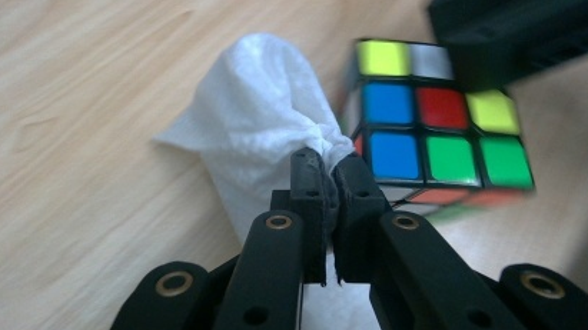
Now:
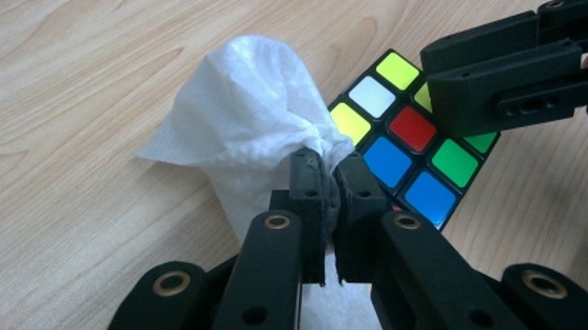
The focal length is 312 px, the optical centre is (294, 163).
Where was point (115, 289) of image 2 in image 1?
[147, 238]
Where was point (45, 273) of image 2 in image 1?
[83, 226]
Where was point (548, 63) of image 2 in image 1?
moved
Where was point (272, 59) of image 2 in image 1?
moved
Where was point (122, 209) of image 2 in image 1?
[147, 166]
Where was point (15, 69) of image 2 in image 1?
[36, 43]
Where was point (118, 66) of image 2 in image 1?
[130, 33]
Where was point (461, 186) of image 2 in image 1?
moved
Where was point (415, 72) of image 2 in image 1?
moved
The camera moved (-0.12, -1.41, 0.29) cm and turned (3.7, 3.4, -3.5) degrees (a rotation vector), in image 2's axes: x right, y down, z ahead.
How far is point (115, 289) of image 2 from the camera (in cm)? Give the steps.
Same point in image 1: (147, 238)
Lens distortion: small
Corrected for the turn = (147, 238) rotated by (-3.7, -3.4, 3.5) degrees = (116, 252)
Shift in y = 252 - 289 = -37 px
Pixels from centre = 252 - 163 = 89 px
Depth = (focal length * move down - pixels from centre * move ahead) / shift = (312 * (-1.41) - 89 * 0.29) / (-37) = (-439.92 - 25.81) / (-37) = -465.73 / (-37) = 12.6 cm
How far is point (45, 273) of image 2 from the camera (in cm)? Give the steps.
Same point in image 1: (83, 226)
Lens distortion: small
Corrected for the turn = (83, 226) rotated by (-3.7, -3.4, 3.5) degrees = (47, 236)
Shift in y = 236 - 273 = -37 px
Pixels from centre = 236 - 163 = 73 px
Depth = (focal length * move down - pixels from centre * move ahead) / shift = (312 * (-1.41) - 73 * 0.29) / (-37) = (-439.92 - 21.17) / (-37) = -461.09 / (-37) = 12.5 cm
